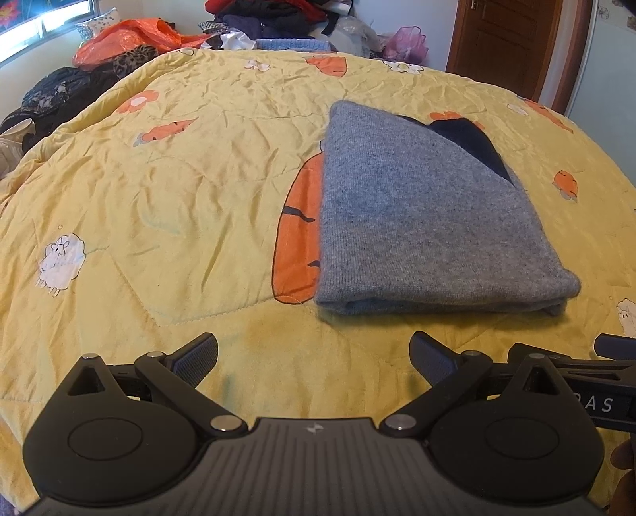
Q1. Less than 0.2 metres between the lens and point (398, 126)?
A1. No

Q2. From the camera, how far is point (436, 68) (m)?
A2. 1.838 metres

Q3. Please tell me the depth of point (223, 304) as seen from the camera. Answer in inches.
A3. 7.6 inches

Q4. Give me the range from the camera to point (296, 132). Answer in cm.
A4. 34.0 centimetres

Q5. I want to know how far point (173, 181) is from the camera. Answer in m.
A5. 0.271 metres

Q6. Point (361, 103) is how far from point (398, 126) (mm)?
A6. 199 millimetres

